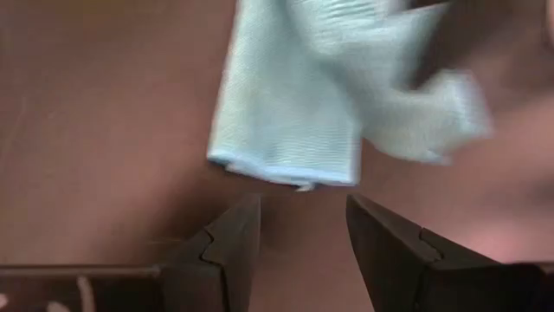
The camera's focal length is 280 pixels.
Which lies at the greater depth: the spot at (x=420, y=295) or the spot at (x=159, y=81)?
the spot at (x=159, y=81)

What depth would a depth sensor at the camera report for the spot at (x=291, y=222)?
0.164 m

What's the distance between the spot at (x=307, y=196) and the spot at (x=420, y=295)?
0.109 m

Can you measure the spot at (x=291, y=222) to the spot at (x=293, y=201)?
0.012 m

